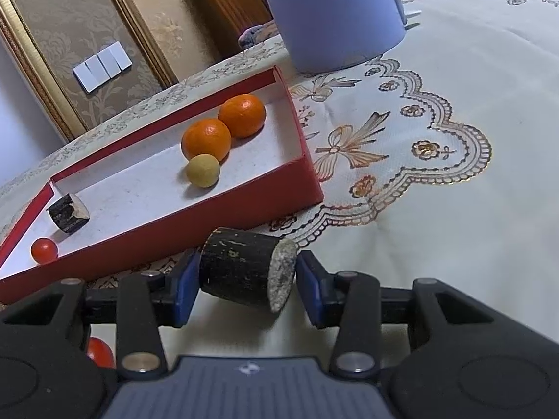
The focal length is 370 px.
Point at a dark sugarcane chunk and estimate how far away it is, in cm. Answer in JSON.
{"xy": [246, 268], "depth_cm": 12.5}
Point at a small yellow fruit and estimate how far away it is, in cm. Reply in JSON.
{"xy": [202, 170], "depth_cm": 27.9}
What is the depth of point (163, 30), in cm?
119.7
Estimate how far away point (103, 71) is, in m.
1.043
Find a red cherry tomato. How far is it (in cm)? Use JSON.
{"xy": [99, 352], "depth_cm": 15.7}
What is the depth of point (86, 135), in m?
0.730
